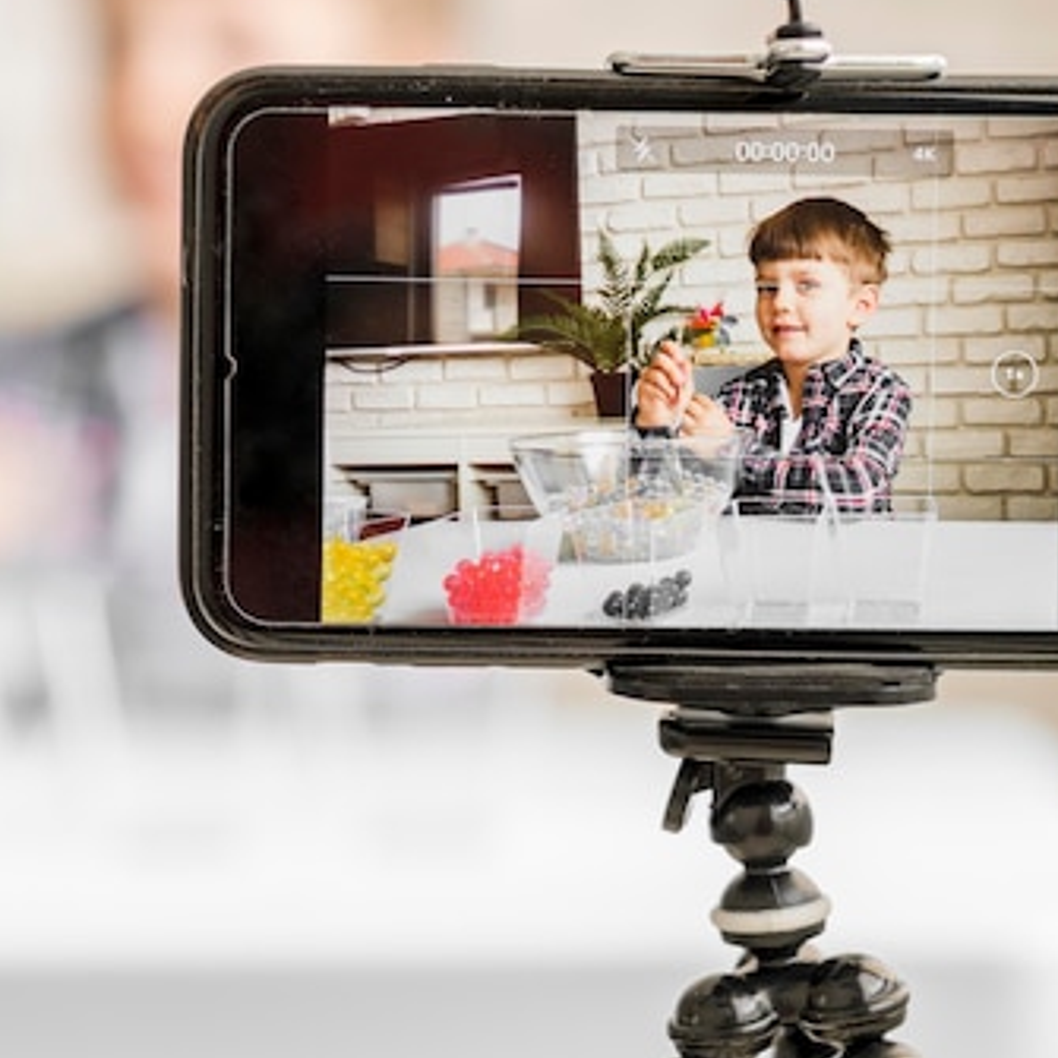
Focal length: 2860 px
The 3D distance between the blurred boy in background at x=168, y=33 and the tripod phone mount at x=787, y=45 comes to 0.729 m.
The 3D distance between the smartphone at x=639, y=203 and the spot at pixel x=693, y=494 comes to 0.040 m.
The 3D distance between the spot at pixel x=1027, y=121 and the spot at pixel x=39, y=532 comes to 0.733 m.
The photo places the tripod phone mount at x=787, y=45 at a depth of 0.370 m.
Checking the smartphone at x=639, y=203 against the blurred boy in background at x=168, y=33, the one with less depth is the smartphone.
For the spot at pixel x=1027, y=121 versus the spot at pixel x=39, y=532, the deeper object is the spot at pixel x=39, y=532.
